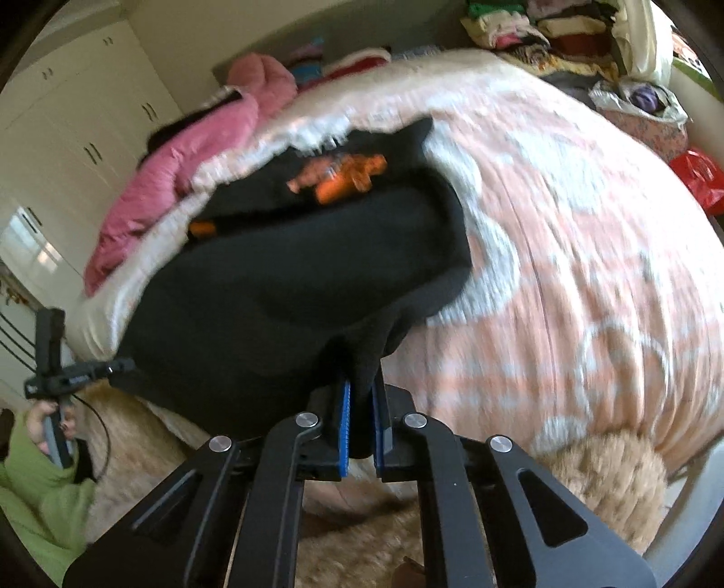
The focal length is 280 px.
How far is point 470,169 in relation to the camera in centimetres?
24.5

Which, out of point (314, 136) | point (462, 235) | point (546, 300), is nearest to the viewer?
point (546, 300)

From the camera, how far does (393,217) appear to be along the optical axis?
0.761 ft

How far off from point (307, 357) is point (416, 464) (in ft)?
0.457

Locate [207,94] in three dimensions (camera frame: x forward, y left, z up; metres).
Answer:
(1.814, 1.439, 1.927)

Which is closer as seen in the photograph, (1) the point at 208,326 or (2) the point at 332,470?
(2) the point at 332,470

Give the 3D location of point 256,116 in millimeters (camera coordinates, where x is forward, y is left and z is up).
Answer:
(847, 395, 694)

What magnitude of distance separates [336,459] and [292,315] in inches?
6.18

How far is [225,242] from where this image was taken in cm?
30.8

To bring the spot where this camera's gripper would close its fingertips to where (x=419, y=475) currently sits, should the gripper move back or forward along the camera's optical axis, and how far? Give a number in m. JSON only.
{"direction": "back", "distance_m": 0.066}

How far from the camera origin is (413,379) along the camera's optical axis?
164mm

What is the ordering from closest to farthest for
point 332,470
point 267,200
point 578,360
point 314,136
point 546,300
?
point 332,470
point 578,360
point 546,300
point 267,200
point 314,136

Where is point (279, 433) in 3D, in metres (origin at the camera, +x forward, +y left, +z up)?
(0.071, 0.023, -0.040)

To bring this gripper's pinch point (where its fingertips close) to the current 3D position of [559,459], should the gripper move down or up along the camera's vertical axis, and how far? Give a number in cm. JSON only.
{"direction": "down", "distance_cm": 6.0}

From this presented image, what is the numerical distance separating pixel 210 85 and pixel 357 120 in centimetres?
242.0

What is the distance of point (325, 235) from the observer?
0.814 ft

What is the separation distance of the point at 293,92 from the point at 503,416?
1.767m

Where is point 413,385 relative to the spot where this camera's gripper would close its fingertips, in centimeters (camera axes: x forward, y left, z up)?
(3.3, -3.2, -1.8)

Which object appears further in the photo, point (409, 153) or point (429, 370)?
point (409, 153)

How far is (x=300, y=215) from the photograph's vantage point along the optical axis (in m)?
0.292

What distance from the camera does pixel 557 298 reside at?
5.87 inches

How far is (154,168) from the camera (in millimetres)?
617

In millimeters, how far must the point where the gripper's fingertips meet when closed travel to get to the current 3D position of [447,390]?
59

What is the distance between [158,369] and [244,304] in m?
0.146

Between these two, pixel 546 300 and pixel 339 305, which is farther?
pixel 339 305

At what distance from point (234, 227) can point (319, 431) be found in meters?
0.318

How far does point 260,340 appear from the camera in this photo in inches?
8.44
